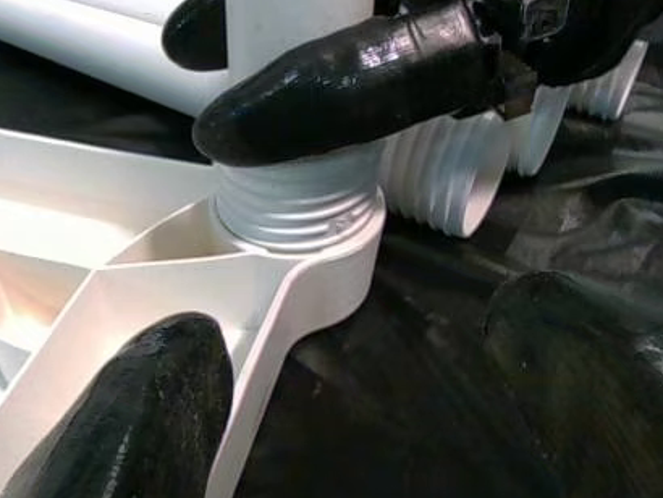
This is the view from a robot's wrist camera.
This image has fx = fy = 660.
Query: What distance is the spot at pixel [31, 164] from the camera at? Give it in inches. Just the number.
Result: 8.2
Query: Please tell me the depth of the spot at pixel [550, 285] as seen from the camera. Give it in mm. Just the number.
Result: 94
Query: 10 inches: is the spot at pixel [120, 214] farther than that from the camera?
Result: No
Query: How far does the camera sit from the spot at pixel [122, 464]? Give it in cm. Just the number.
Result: 6.2
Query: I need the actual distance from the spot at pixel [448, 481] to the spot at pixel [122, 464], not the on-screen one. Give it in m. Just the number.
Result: 0.119
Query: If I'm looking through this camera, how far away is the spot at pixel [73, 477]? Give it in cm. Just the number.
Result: 6.0
